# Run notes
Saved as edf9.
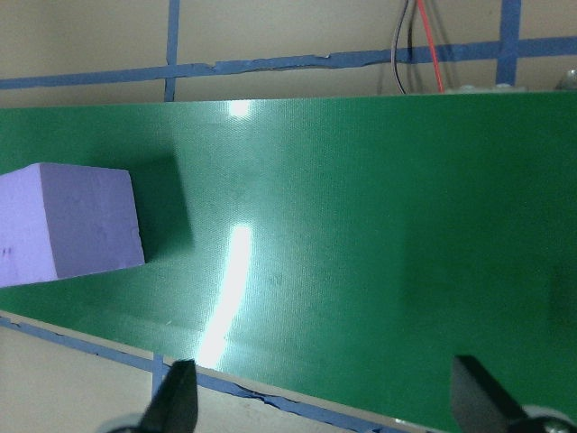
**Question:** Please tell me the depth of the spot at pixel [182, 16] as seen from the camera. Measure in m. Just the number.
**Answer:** 0.320

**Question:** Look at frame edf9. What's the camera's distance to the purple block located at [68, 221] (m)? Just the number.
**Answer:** 0.212

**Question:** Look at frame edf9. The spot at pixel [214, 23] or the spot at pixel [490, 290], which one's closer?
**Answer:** spot at pixel [490, 290]

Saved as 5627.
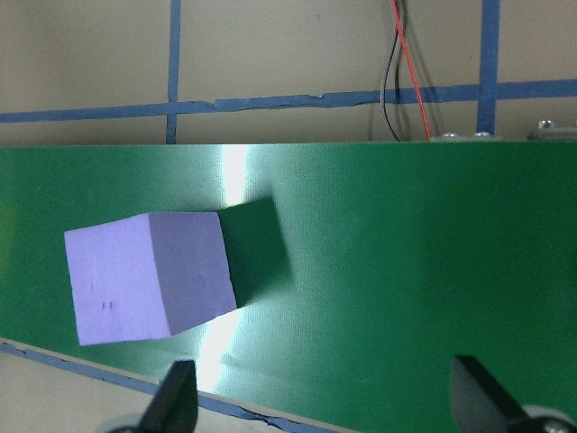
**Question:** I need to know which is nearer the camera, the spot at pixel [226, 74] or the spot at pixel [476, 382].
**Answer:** spot at pixel [476, 382]

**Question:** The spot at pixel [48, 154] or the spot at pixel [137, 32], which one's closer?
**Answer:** spot at pixel [48, 154]

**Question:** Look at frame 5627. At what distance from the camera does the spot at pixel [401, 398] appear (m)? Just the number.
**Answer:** 0.209

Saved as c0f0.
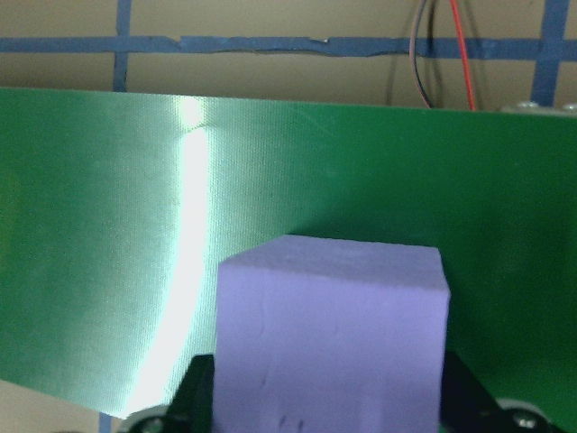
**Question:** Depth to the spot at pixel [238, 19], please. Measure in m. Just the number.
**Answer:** 0.235

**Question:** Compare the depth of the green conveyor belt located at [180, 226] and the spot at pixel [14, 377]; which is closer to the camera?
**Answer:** green conveyor belt located at [180, 226]

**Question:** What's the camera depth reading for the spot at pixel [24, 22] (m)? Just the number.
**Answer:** 0.279

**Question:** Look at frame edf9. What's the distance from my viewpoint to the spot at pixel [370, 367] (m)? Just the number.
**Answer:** 0.199

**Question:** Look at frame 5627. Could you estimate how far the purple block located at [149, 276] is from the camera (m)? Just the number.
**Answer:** 0.196

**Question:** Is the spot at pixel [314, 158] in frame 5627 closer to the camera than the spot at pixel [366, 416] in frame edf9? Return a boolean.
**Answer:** true

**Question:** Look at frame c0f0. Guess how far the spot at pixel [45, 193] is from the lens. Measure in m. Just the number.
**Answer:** 0.199

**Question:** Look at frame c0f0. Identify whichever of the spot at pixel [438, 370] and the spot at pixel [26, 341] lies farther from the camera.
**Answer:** spot at pixel [26, 341]

